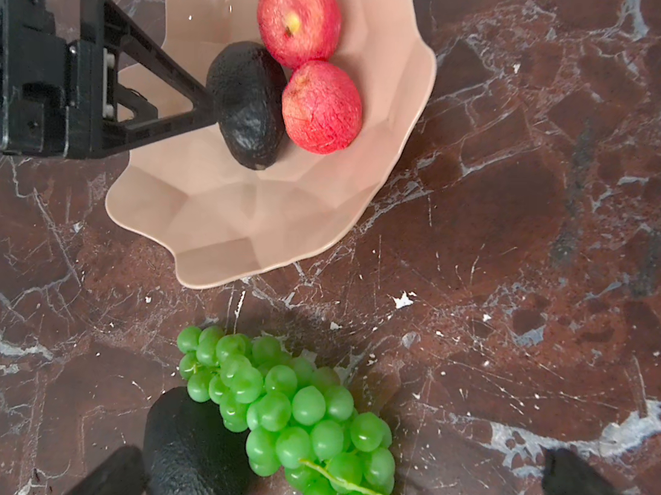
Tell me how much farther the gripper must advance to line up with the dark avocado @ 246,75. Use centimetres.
about 24.2 cm

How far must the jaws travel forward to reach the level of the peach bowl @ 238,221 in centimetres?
about 21.3 cm

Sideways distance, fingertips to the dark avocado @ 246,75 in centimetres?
left by 7.0 cm

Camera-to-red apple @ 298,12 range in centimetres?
about 27.0 cm

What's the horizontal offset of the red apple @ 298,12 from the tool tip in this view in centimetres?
left by 3.1 cm

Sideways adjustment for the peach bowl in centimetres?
left by 7.9 cm

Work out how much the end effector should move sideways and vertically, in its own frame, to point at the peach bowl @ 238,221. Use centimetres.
left by 7.9 cm and down by 4.2 cm

